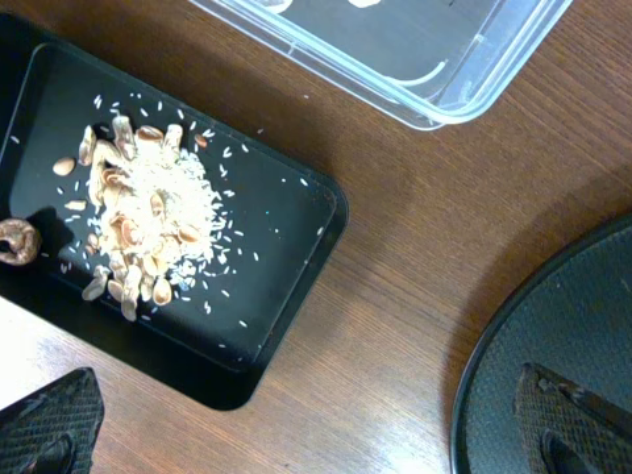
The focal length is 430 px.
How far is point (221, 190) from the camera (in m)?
0.312
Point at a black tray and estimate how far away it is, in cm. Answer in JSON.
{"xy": [34, 80], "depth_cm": 30.8}
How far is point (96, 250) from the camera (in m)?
0.331
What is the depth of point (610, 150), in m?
0.284
